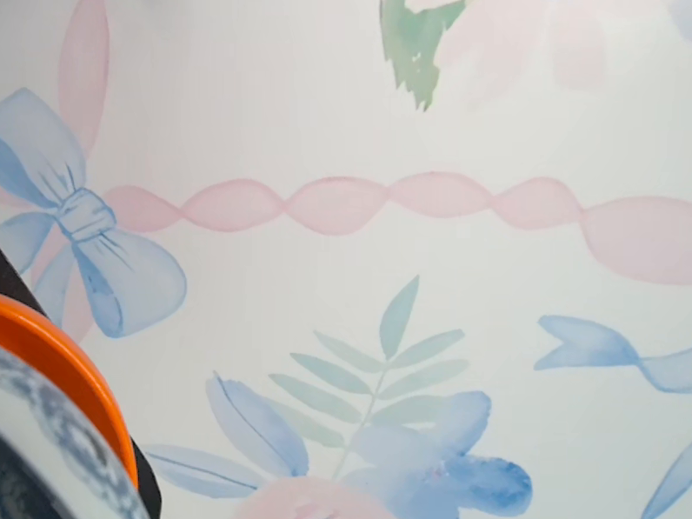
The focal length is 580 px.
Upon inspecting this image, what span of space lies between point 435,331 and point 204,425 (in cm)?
14.9

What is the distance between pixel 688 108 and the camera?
351mm

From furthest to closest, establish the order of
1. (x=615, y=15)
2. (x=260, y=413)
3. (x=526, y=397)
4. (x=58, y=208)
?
(x=526, y=397) → (x=260, y=413) → (x=615, y=15) → (x=58, y=208)

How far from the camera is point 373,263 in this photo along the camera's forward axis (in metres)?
0.346

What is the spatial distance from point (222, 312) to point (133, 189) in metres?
0.084

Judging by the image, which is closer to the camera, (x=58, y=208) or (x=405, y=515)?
(x=58, y=208)

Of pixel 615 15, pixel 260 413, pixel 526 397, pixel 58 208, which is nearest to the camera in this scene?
pixel 58 208

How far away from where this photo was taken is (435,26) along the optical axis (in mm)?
316

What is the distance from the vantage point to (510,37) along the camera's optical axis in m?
0.324

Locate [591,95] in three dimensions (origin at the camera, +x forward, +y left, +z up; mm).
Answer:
(340, -111, 72)

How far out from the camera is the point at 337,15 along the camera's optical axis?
305 millimetres

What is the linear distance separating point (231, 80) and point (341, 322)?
0.141 meters

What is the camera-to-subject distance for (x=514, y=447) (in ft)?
1.308

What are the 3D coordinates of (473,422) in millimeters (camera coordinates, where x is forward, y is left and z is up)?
(389, -72, -94)

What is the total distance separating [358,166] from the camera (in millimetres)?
329

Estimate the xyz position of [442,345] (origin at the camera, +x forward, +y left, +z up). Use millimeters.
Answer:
(369, -51, -48)

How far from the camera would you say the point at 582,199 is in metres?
0.356

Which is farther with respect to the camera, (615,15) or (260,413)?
(260,413)

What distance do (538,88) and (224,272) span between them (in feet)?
0.582

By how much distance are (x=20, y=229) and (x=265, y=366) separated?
0.164 m

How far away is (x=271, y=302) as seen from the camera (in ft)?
1.125

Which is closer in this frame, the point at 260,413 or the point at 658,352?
the point at 260,413

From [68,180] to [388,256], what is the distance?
182 mm
